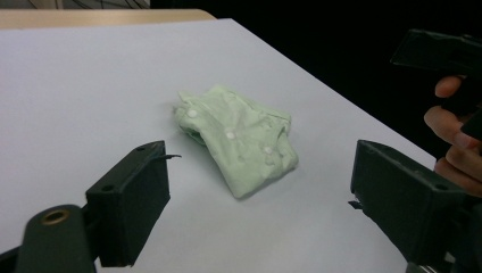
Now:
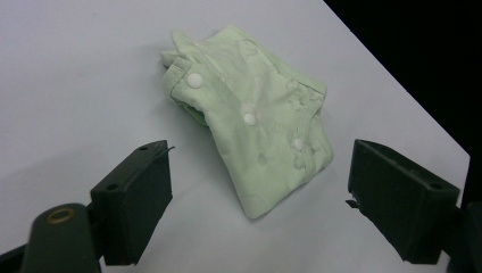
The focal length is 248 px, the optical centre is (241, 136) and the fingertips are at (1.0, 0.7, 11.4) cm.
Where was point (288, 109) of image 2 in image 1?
[260, 130]
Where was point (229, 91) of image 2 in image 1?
[215, 119]
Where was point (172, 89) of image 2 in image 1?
[180, 121]
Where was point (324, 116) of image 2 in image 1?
[293, 135]
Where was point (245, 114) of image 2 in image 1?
[227, 132]
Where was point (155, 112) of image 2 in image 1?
[169, 139]
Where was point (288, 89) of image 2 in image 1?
[259, 118]
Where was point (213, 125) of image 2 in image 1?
[205, 137]
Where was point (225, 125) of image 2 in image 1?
[213, 138]
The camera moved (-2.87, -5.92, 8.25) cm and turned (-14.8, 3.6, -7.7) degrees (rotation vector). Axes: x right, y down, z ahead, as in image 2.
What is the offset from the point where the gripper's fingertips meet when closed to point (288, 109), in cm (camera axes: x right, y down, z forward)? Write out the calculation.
In image 1: (260, 130)
Lens distortion: small
Without the rotation = (260, 130) rotated by (14.8, -3.6, 7.7) degrees = (250, 66)
Disparity in y = 66 − 109 = -43 px
Pixels from centre = 66 − 136 = -70 px
Depth = (focal length × move down − pixels from centre × move ahead) ÷ disparity = (248 × (-5.92) − (-70) × 8.25) ÷ (-43) = (-1468.16 − (-577.5)) ÷ (-43) = -890.66 ÷ (-43) = 20.7 cm
Right of the camera = (x − centre x) × depth ÷ focal length = (288 − 241) × 20.7 ÷ 248 = 3.9 cm
Down from the camera = (y − centre y) × depth ÷ focal length = (109 − 136) × 20.7 ÷ 248 = -2.3 cm
Offset = (right, down, depth) − fingertips = (3.9, -2.3, 20.7) − (1.0, 0.7, 11.4) = (2.9, -3.0, 9.3) cm
Between the fingers? no
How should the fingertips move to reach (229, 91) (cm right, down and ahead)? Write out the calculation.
In image 1: (215, 119)
Lens distortion: small
Without the rotation = (215, 119) rotated by (14.8, -3.6, 7.7) degrees = (204, 47)
Disparity in y = 47 − 91 = -44 px
Pixels from centre = 47 − 136 = -89 px
Depth = (focal length × move down − pixels from centre × move ahead) ÷ disparity = (248 × (-5.92) − (-89) × 8.25) ÷ (-44) = (-1468.16 − (-734.25)) ÷ (-44) = -733.91 ÷ (-44) = 16.7 cm
Right of the camera = (x − centre x) × depth ÷ focal length = (229 − 241) × 16.7 ÷ 248 = -0.8 cm
Down from the camera = (y − centre y) × depth ÷ focal length = (91 − 136) × 16.7 ÷ 248 = -3.0 cm
Offset = (right, down, depth) − fingertips = (-0.8, -3.0, 16.7) − (1.0, 0.7, 11.4) = (-1.8, -3.7, 5.3) cm
Between the fingers? no
